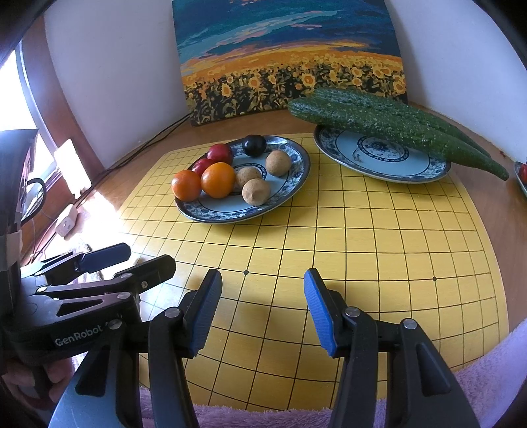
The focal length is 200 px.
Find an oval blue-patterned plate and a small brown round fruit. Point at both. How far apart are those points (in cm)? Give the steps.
Oval blue-patterned plate: pixel (231, 208), depth ≈ 18.7 cm
Small brown round fruit: pixel (279, 161), depth ≈ 18.8 cm
Difference across the image ≈ 6.4 cm
Depth difference = 18.8 − 18.7 = 0.1 cm
Distance = √(difference across the image² + depth difference²) = √(6.4² + 0.1²) = 6.4 cm
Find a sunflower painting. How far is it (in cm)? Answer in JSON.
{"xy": [249, 55], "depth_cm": 31.2}
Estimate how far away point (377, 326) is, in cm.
6.7
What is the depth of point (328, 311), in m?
0.074
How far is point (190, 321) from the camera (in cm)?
7.0
